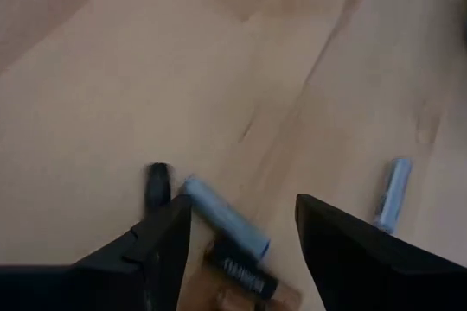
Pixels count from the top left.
[INFO] the silvery-blue battery at x=212, y=206 L/R: left
